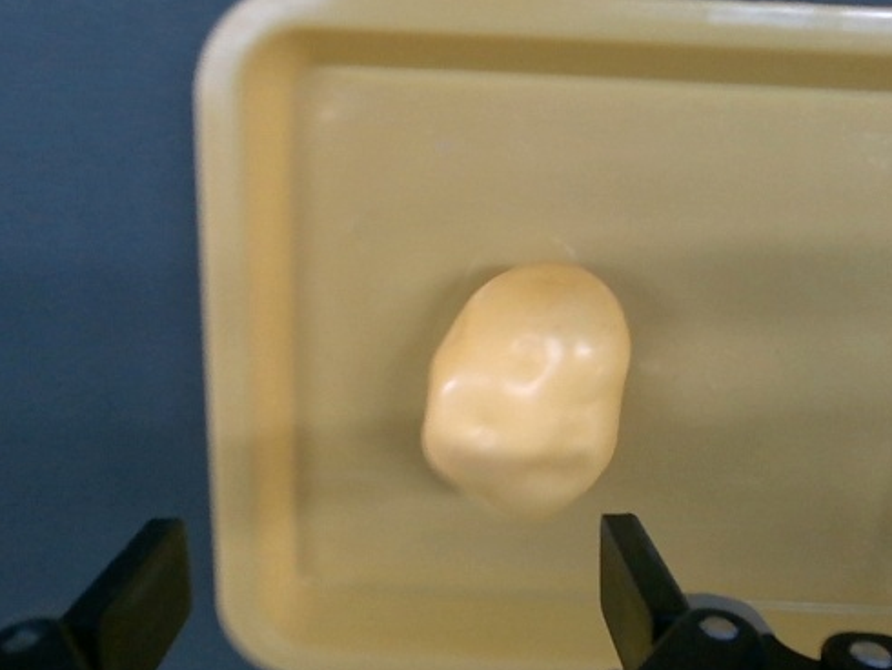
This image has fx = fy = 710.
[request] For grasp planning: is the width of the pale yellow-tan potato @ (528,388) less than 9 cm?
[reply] Yes.
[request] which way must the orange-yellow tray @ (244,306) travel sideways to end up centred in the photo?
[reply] Right.
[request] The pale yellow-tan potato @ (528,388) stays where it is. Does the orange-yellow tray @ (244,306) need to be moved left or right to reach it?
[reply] Right.
